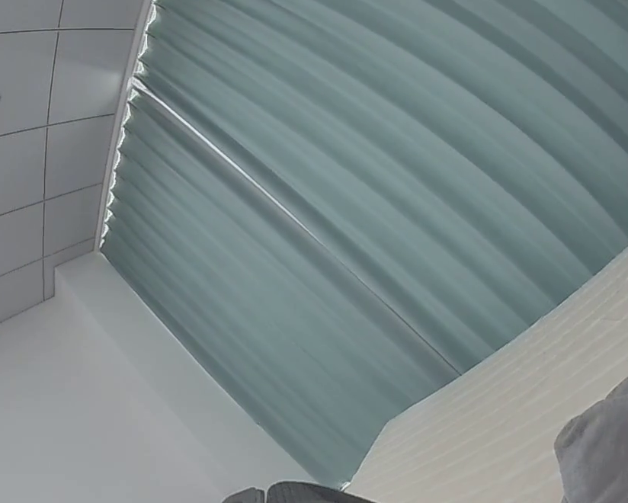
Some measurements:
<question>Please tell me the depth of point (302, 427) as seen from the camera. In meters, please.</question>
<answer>About 2.641 m.</answer>
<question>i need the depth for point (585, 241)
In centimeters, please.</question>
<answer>About 142.3 cm.</answer>
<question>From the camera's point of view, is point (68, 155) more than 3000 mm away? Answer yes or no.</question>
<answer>No.</answer>
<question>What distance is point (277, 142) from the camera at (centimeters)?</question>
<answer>About 198.0 cm.</answer>
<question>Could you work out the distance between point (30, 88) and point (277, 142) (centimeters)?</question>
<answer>About 141.4 cm.</answer>
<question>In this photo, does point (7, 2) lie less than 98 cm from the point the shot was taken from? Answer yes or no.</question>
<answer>No.</answer>
